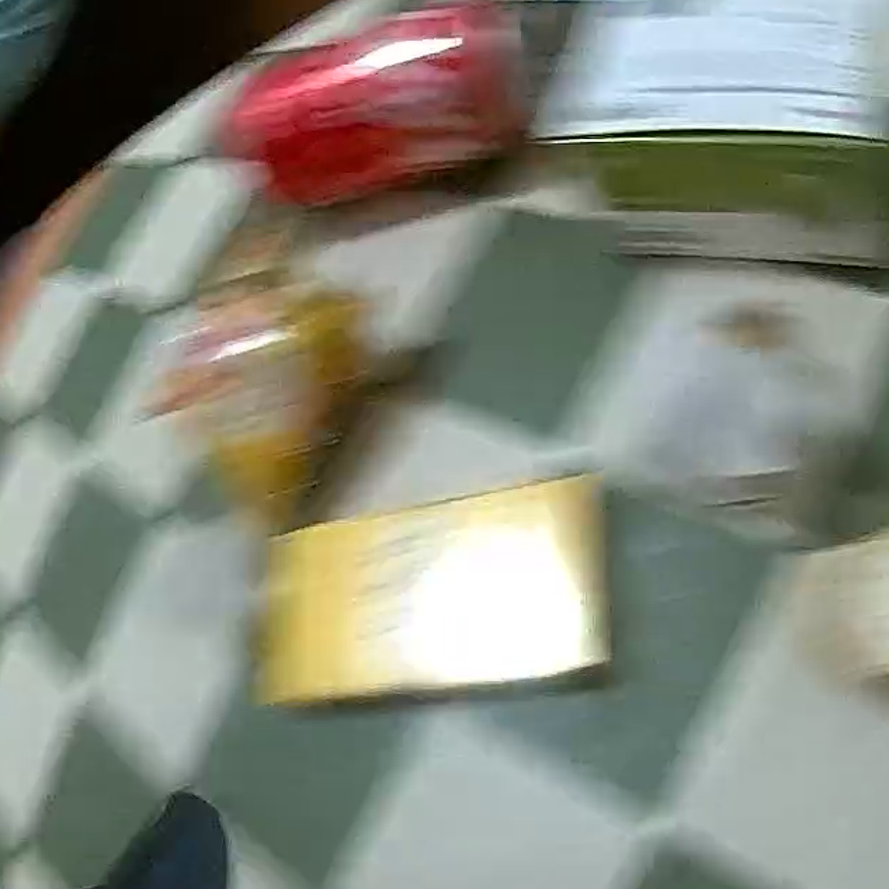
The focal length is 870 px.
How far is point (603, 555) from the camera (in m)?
0.241
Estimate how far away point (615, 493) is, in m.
0.246
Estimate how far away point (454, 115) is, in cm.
26.5
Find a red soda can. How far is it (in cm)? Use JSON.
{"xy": [420, 94], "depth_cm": 26.0}
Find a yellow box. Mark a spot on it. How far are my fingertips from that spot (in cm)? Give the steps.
Where the fingertips would meet: pixel (583, 794), depth ≈ 12.9 cm
Yellow box: pixel (482, 589), depth ≈ 23.8 cm
Ahead = object depth - fingertip depth = 23.8 - 12.9 = 10.9 cm
Right of the fingertips ≈ -2.7 cm
Down from the fingertips ≈ -2.7 cm
Straight-line distance = √(ahead² + right² + down²) = √(10.9² + (-2.7)² + (-2.7)²) = 11.5 cm
